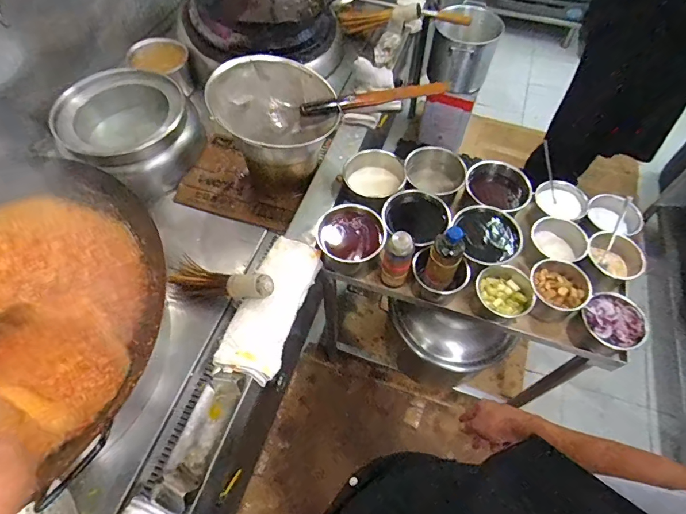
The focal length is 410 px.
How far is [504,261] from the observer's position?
94.6cm

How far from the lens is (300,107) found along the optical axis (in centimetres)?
96.2

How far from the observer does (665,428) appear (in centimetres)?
153.5

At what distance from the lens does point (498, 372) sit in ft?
5.04

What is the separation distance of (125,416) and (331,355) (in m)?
0.83

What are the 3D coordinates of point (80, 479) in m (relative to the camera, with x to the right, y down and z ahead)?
(-0.495, 0.421, 0.784)

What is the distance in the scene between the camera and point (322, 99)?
1.00 meters

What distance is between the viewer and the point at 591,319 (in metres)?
0.84

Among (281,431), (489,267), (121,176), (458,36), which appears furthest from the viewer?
(458,36)

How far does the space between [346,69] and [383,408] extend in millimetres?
1299

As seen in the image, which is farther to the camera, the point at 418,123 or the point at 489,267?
the point at 418,123

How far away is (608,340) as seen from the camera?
0.83 meters

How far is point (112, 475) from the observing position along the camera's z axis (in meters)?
0.82

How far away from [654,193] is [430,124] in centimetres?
108.9

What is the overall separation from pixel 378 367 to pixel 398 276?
29.04 inches

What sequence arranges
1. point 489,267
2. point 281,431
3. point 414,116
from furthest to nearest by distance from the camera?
point 414,116 → point 281,431 → point 489,267

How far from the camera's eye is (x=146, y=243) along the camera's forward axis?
0.72 meters

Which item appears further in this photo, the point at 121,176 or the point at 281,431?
the point at 281,431

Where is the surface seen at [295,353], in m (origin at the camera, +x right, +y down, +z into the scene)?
(-0.180, 0.368, 1.575)

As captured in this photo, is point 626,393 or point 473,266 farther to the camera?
point 626,393

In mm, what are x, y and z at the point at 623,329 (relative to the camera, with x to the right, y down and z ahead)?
(556, 143, 821)

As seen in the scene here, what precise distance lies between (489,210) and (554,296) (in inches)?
9.24

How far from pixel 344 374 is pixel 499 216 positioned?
2.985 ft
